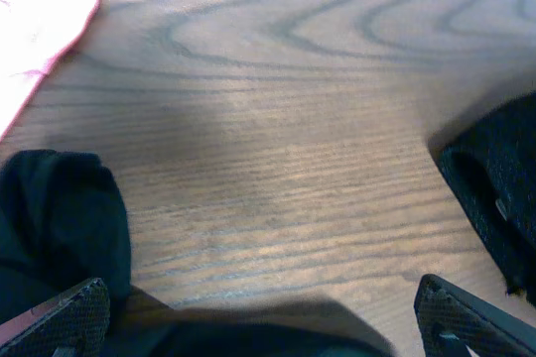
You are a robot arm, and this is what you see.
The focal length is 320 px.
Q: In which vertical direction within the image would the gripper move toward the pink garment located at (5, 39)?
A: Up
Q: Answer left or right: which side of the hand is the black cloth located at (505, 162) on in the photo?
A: Right
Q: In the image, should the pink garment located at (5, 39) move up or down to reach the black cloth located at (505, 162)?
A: Down
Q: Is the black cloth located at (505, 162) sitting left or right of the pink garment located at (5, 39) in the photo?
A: Right
